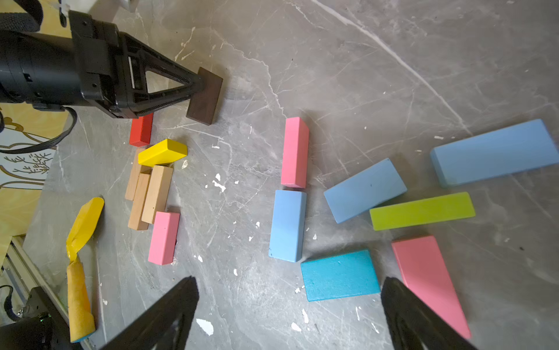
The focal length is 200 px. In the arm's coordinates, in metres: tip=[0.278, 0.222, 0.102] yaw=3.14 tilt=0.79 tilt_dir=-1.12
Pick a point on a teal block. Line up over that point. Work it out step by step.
Teal block: at (340, 275)
Going straight down, the gripper lands at: (324, 262)
Offset right in the image ≈ 0.012 m
Offset up in the image ≈ -0.009 m
Image right, in the arm's axes = (cos(yaw), sin(yaw)) = (cos(3.14), sin(3.14)) = (-1.000, 0.002)
Image up, in the arm's axes = (-sin(yaw), cos(yaw)) = (-0.002, -1.000)
Move = offset right · image right + offset up · image up = 0.012 · (-1.000, 0.002) + (-0.009) · (-0.002, -1.000) = (-0.012, 0.009) m
Target = tip + move = (0.278, 0.222) + (-0.012, 0.009) = (0.266, 0.231) m
Distance to move = √((-0.012)² + 0.009²) = 0.015 m
Lined up already (within 0.02 m)? 0.015 < 0.02, so yes
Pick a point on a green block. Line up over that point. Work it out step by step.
Green block: at (422, 211)
Going straight down, the gripper lands at: (324, 262)
Offset right in the image ≈ 0.071 m
Offset up in the image ≈ 0.037 m
Image right, in the arm's axes = (cos(yaw), sin(yaw)) = (cos(3.14), sin(3.14)) = (-1.000, 0.002)
Image up, in the arm's axes = (-sin(yaw), cos(yaw)) = (-0.002, -1.000)
Move = offset right · image right + offset up · image up = 0.071 · (-1.000, 0.002) + 0.037 · (-0.002, -1.000) = (-0.071, -0.037) m
Target = tip + move = (0.278, 0.222) + (-0.071, -0.037) = (0.207, 0.185) m
Distance to move = √((-0.071)² + (-0.037)²) = 0.080 m
Lined up already (within 0.02 m)? 0.080 ≥ 0.02, so no
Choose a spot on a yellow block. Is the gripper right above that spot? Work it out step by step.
Yellow block: at (162, 152)
Going straight down, the gripper lands at: (324, 262)
Offset right in the image ≈ -0.209 m
Offset up in the image ≈ 0.115 m
Image right, in the arm's axes = (cos(yaw), sin(yaw)) = (cos(3.14), sin(3.14)) = (-1.000, 0.002)
Image up, in the arm's axes = (-sin(yaw), cos(yaw)) = (-0.002, -1.000)
Move = offset right · image right + offset up · image up = -0.209 · (-1.000, 0.002) + 0.115 · (-0.002, -1.000) = (0.209, -0.115) m
Target = tip + move = (0.278, 0.222) + (0.209, -0.115) = (0.487, 0.107) m
Distance to move = √(0.209² + (-0.115)²) = 0.239 m
Lined up (within 0.02 m)? 0.239 ≥ 0.02, so no
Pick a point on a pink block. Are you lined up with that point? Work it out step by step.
Pink block: at (164, 237)
Going straight down, the gripper lands at: (324, 262)
Offset right in the image ≈ -0.204 m
Offset up in the image ≈ 0.013 m
Image right, in the arm's axes = (cos(yaw), sin(yaw)) = (cos(3.14), sin(3.14)) = (-1.000, 0.002)
Image up, in the arm's axes = (-sin(yaw), cos(yaw)) = (-0.002, -1.000)
Move = offset right · image right + offset up · image up = -0.204 · (-1.000, 0.002) + 0.013 · (-0.002, -1.000) = (0.204, -0.013) m
Target = tip + move = (0.278, 0.222) + (0.204, -0.013) = (0.482, 0.209) m
Distance to move = √(0.204² + (-0.013)²) = 0.204 m
Lined up (within 0.02 m)? 0.204 ≥ 0.02, so no
